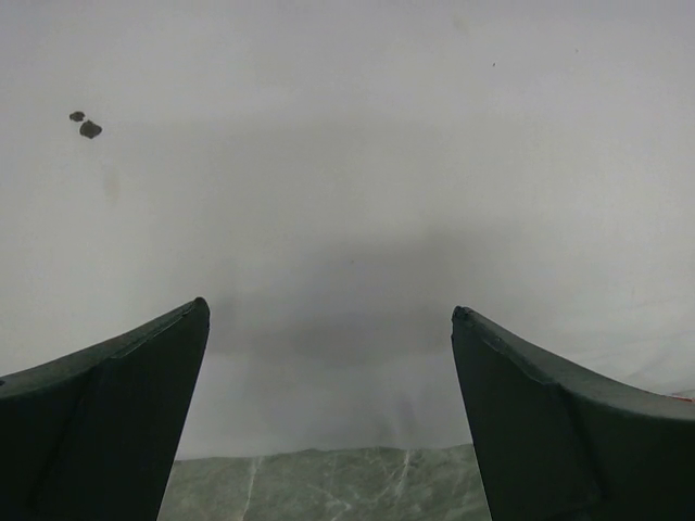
**Question:** From where this photo was taken, how far away is the surface at x=458, y=75? Roughly is fine.
**Answer:** About 0.20 m.

**Question:** Say which is more distant from the camera: the surface at x=193, y=375 or the surface at x=512, y=423.
**Answer:** The surface at x=193, y=375 is further away.

**Question:** Tell me the distance between the surface at x=193, y=375 and the surface at x=340, y=156. Roughly is fine.
**Answer:** Around 0.11 m, point to point.

**Question:** depth from camera for the surface at x=450, y=15
Roughly is fine.
**Answer:** 0.21 m.

**Question:** Which one is closer up, the surface at x=560, y=265 or the surface at x=361, y=497?
**Answer:** The surface at x=560, y=265.

